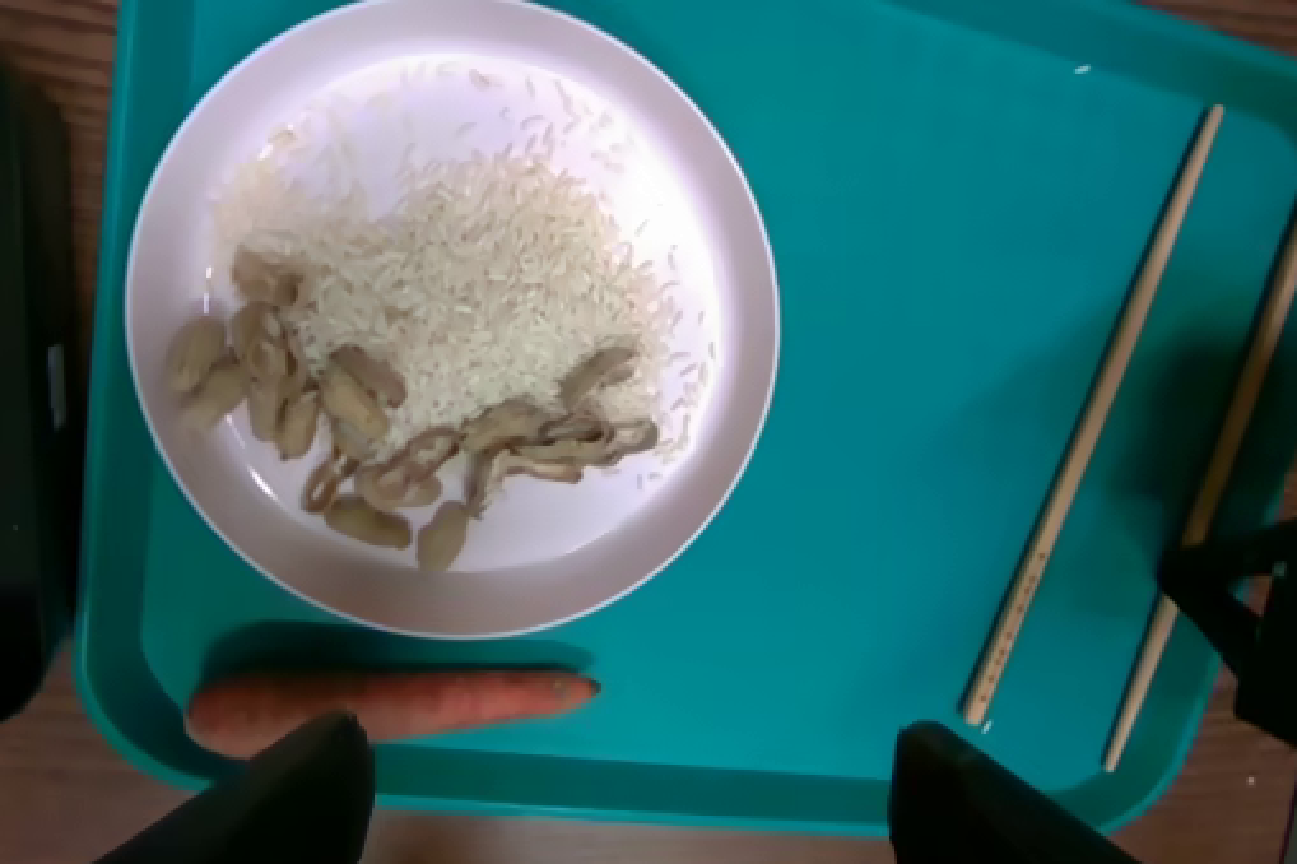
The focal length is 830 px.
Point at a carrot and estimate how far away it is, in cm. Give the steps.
Location: (250, 709)
Edges: (186, 722), (584, 678)
Size in the image = √((584 - 186)² + (722 - 678)²) = 400 px
Real size ≈ 12.4 cm
Depth = focal length · real size / size in the image = 830 · 12.4 / 400 = 25.7 cm
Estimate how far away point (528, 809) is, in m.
0.287
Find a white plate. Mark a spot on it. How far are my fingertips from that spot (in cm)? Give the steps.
Where the fingertips would meet: at (625, 754), depth ≈ 9.5 cm
White plate: at (424, 80), depth ≈ 23.4 cm
Forward = object depth - fingertip depth = 23.4 - 9.5 = 13.9 cm
Right of the fingertips ≈ -5.9 cm
Down from the fingertips ≈ -14.2 cm
Distance = √(forward² + right² + down²) = √(13.9² + (-5.9)² + (-14.2)²) = 20.7 cm
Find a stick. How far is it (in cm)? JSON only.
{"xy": [1132, 319], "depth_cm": 29.7}
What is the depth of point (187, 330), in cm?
23.4
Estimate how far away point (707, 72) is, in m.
0.255
